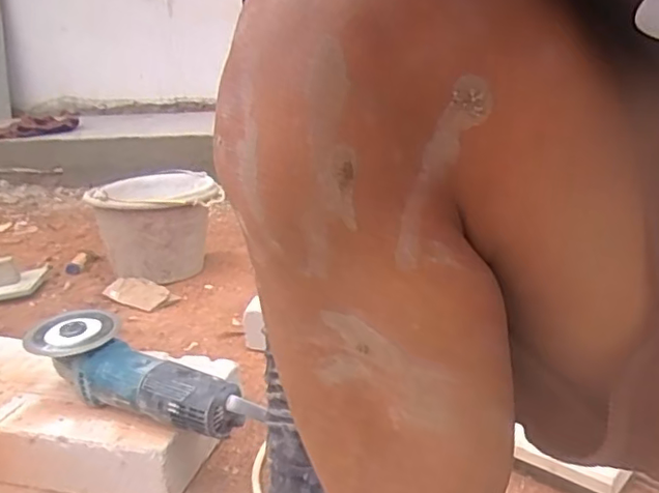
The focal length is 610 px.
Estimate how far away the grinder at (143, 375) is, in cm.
66.5
